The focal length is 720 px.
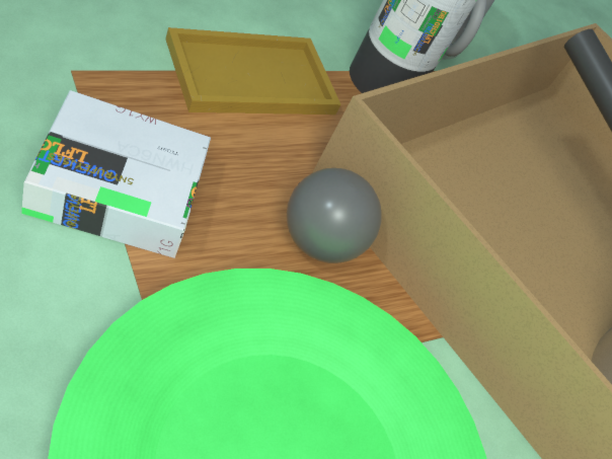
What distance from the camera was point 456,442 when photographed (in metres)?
0.39

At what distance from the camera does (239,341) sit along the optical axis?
0.39 metres

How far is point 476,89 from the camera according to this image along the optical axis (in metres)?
0.55

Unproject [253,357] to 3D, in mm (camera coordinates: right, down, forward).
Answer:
(-28, 69, 393)

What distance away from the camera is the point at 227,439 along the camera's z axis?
361 millimetres

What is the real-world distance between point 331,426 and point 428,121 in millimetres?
257

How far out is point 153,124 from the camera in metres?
0.44

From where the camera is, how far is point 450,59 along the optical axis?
647mm

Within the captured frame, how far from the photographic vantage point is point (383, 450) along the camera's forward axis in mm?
386

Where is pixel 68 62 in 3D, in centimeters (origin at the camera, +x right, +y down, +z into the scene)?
(-15.6, -11.0, 48.4)

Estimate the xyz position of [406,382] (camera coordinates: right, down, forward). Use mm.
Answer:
(57, 87, 407)

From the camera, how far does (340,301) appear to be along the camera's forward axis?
420mm

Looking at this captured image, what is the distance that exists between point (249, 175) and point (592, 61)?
242mm

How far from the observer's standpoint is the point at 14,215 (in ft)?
1.32
